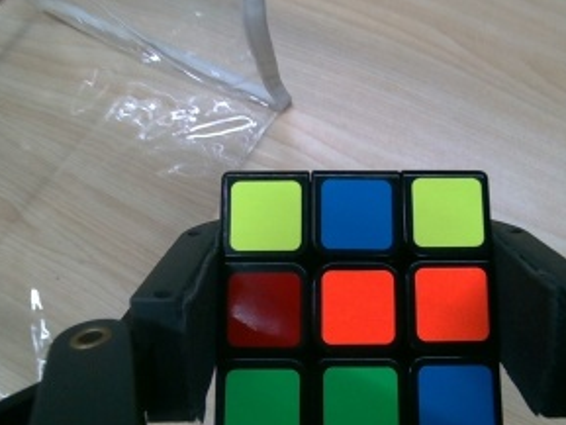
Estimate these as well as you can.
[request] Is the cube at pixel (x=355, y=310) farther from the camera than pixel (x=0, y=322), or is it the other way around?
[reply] Pixel (x=0, y=322)
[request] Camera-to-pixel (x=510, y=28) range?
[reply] 10.8 in
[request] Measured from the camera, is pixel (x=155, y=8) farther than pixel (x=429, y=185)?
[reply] Yes
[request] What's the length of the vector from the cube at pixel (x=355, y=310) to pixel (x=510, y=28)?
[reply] 10.8 in
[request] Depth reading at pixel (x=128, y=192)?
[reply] 10.5 in
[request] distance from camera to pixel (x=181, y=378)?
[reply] 2.7 in
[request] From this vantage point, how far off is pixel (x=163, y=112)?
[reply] 11.1 in
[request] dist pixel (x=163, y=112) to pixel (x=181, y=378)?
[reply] 9.4 in
